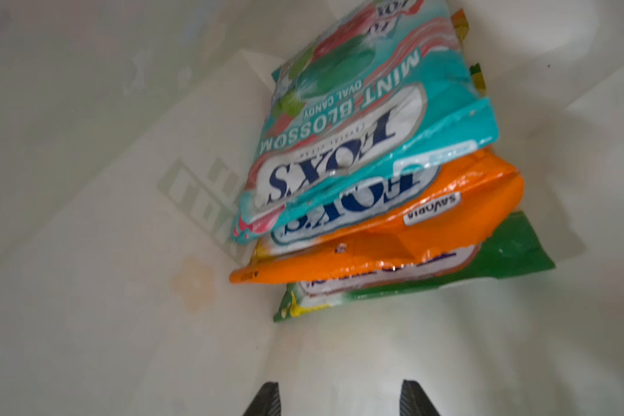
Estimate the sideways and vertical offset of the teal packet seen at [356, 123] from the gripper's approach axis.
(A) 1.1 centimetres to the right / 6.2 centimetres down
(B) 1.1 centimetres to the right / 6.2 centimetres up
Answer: (B) 1.1 centimetres to the right / 6.2 centimetres up
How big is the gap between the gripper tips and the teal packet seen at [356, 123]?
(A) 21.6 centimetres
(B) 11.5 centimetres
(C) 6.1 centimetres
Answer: (B) 11.5 centimetres
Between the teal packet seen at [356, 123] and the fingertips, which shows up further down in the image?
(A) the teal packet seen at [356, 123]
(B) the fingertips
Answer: (B) the fingertips
